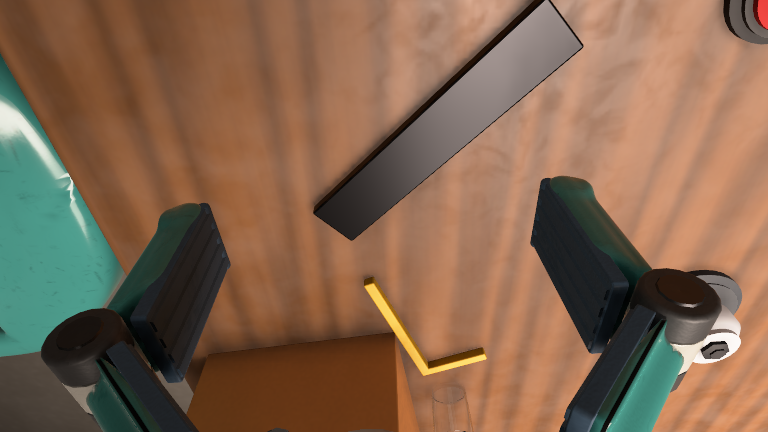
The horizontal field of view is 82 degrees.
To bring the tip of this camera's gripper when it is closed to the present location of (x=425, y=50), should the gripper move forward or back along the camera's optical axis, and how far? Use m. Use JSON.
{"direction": "forward", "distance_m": 0.204}

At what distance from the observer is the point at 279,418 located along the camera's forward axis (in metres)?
0.470

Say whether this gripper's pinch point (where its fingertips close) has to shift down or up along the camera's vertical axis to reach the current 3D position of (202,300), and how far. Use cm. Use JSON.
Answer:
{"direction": "down", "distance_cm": 2.2}

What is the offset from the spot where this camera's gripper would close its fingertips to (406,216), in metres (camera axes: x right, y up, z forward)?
(0.024, 0.001, 0.298)

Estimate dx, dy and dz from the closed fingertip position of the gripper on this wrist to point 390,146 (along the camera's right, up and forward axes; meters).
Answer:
(0.008, 0.061, 0.238)

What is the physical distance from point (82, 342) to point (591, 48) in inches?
14.52

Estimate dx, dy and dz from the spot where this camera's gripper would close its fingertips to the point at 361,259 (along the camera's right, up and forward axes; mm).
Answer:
(-22, -44, 331)

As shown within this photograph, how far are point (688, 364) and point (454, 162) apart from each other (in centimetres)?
31.6

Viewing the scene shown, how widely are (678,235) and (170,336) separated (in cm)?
49.5

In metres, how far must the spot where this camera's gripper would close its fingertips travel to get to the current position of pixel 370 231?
0.309

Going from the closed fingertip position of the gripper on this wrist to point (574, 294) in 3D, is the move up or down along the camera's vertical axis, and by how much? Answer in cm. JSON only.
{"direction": "down", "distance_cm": 1.8}

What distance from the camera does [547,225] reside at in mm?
125

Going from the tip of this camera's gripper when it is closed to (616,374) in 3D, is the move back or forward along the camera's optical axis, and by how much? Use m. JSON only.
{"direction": "back", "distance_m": 0.060}

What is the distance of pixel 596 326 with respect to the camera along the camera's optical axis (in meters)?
0.102

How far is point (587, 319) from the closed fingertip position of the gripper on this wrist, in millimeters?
64

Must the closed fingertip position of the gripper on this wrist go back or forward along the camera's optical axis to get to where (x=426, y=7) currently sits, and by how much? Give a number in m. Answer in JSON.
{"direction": "forward", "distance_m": 0.186}

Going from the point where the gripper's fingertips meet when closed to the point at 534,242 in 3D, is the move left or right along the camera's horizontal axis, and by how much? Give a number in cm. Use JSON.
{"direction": "right", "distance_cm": 4.9}

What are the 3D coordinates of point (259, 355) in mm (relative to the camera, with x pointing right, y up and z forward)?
(-153, -171, 543)

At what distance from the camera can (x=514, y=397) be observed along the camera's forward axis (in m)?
0.624

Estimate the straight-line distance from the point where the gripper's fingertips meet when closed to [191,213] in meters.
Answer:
0.053
